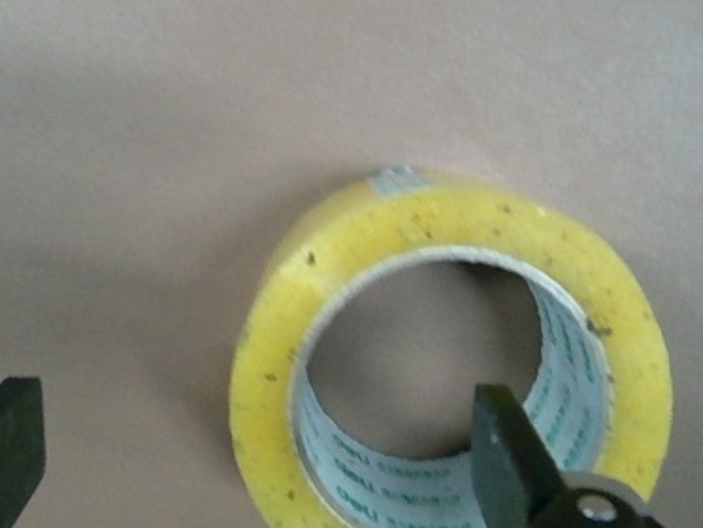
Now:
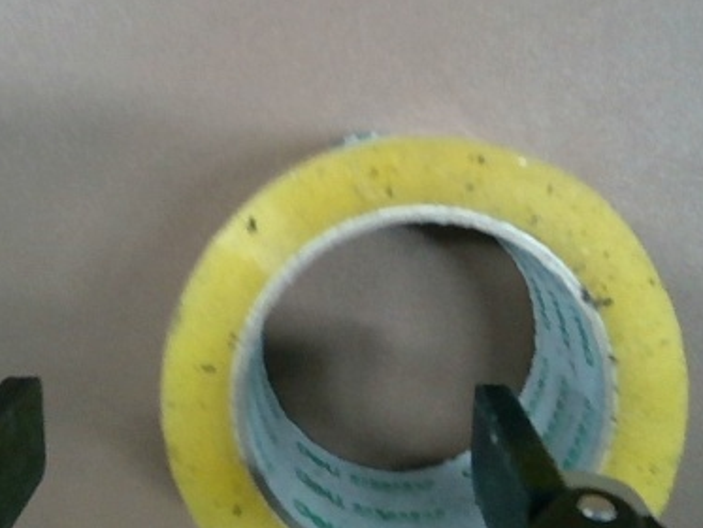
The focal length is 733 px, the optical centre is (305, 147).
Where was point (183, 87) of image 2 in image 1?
[240, 122]
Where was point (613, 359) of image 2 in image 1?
[611, 378]
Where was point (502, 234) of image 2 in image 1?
[522, 272]
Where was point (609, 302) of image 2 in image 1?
[610, 332]
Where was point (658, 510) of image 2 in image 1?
[643, 503]
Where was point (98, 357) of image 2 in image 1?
[160, 356]
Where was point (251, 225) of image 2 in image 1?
[310, 259]
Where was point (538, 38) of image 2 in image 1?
[555, 88]
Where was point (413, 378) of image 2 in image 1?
[435, 381]
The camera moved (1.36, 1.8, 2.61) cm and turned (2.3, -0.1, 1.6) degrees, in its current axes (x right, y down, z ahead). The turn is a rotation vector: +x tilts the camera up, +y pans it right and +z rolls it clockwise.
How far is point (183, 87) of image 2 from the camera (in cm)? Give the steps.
Match in image 1: (240, 122)
Lens distortion: small
With the camera's turn undone = (240, 122) rotated by (-2.3, 0.1, -1.6) degrees = (241, 153)
Shift in y = 153 − 87 = 66 px
Pixels from centre = 153 − 147 = 6 px
Depth = (focal length × move down − pixels from centre × move ahead) ÷ shift = (733 × 1.8 − 6 × 2.61) ÷ 66 = (1319.4 − 15.66) ÷ 66 = 1303.74 ÷ 66 = 19.8 cm
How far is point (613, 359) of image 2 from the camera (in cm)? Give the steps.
Match in image 1: (611, 378)
Lens distortion: small
With the camera's turn undone = (611, 378) rotated by (-2.3, 0.1, -1.6) degrees = (623, 402)
Shift in y = 402 − 359 = 43 px
Pixels from centre = 402 − 147 = 255 px
Depth = (focal length × move down − pixels from centre × move ahead) ÷ shift = (733 × 1.8 − 255 × 2.61) ÷ 43 = (1319.4 − 665.55) ÷ 43 = 653.85 ÷ 43 = 15.2 cm
